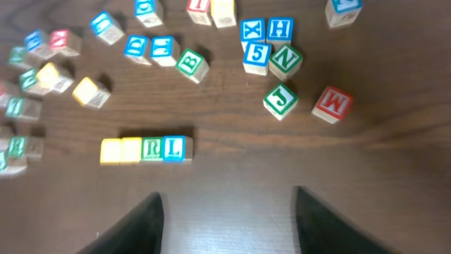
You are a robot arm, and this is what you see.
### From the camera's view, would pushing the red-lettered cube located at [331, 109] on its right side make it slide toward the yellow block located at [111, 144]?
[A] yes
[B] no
A

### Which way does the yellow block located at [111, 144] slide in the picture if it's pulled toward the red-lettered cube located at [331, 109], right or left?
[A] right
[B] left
A

